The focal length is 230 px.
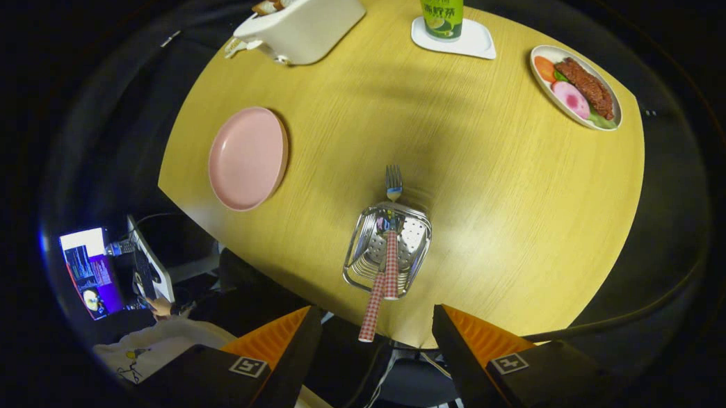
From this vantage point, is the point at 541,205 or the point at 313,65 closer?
the point at 541,205

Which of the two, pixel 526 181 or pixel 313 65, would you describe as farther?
pixel 313 65

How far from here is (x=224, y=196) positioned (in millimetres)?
402

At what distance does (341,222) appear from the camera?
0.34 metres

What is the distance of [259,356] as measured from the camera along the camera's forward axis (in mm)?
75

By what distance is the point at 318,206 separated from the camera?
0.35 meters

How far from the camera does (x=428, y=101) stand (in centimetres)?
29.5

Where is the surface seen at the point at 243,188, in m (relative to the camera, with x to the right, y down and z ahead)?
(-0.226, -0.039, 0.391)

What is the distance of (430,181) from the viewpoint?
30.0cm

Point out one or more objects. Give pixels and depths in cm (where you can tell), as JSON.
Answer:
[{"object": "white toaster", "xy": [303, 23]}, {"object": "green-labelled bottle", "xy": [441, 3]}, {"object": "wire cutlery holder", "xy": [388, 246]}, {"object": "spoon", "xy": [371, 308]}, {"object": "lit screen", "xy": [91, 270]}, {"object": "pink plate", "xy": [248, 158], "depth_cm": 38.3}]

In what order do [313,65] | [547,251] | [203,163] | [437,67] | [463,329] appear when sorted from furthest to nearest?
[203,163] > [313,65] > [437,67] > [547,251] > [463,329]

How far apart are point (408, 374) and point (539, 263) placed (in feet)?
2.23

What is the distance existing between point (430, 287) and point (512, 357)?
0.25 meters

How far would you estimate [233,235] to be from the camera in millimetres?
426

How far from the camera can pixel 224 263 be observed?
86.9cm

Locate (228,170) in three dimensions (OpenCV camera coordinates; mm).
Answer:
(-272, -83, 400)

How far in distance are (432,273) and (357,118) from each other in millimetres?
286

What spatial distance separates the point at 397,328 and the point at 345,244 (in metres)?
0.18
